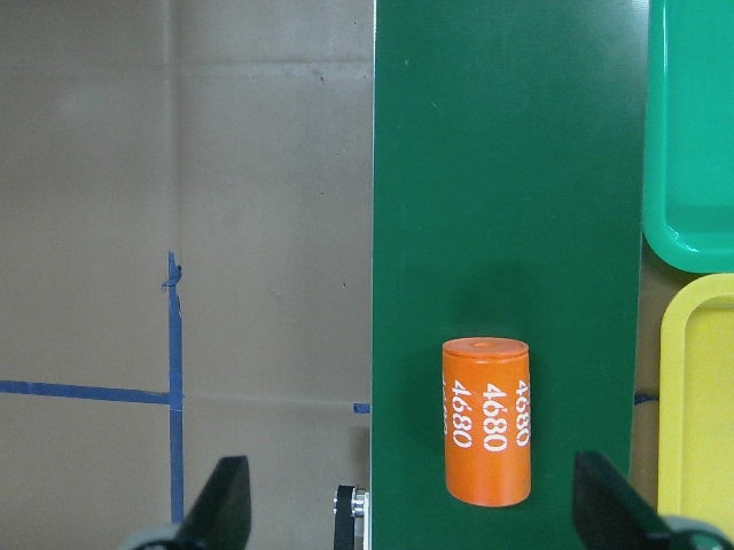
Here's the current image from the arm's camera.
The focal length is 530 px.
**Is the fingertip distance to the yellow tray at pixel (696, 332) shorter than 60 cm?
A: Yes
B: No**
A

